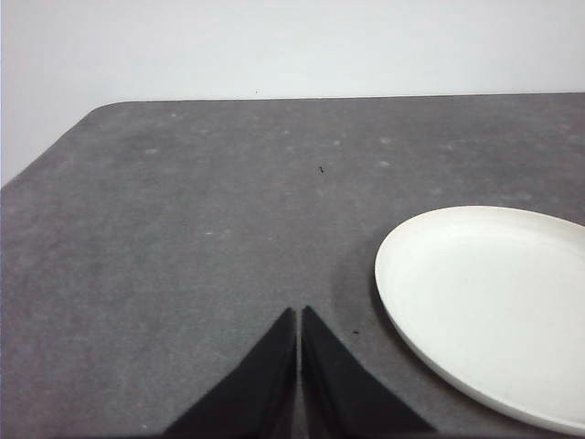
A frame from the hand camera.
fingertip plane to the white plate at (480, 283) ... 16.8 cm
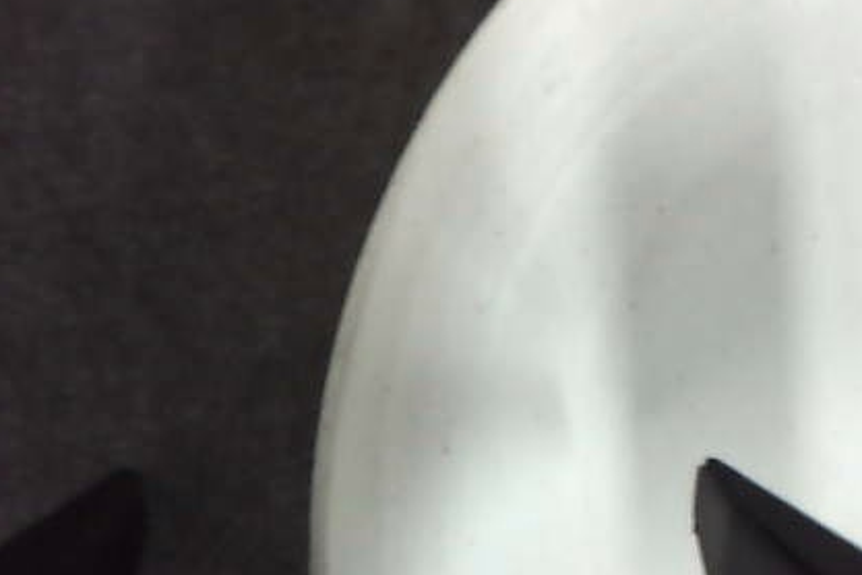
fingertip plane to the white plate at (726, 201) ... 3.2 cm
